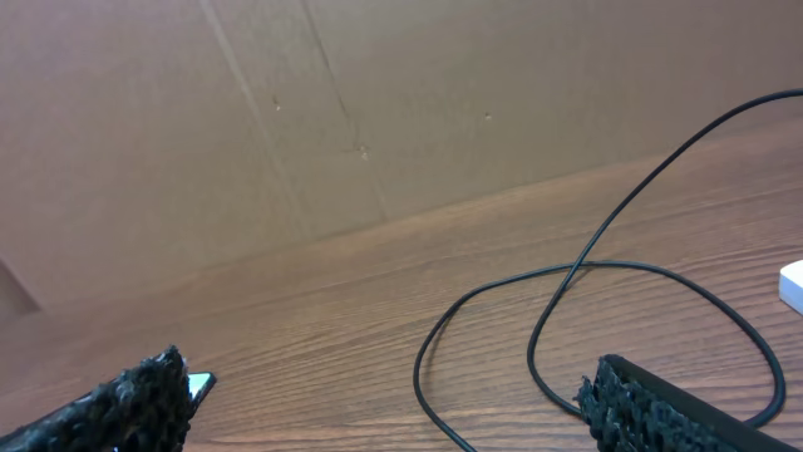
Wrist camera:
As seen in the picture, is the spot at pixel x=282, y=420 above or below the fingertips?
Below
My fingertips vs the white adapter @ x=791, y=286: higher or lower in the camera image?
Lower
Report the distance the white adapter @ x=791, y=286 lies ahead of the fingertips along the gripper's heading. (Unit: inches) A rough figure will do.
About 7 in
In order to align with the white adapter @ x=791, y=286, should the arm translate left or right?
Right
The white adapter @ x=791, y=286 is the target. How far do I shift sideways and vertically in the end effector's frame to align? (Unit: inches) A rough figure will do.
11 in right, then 3 in down
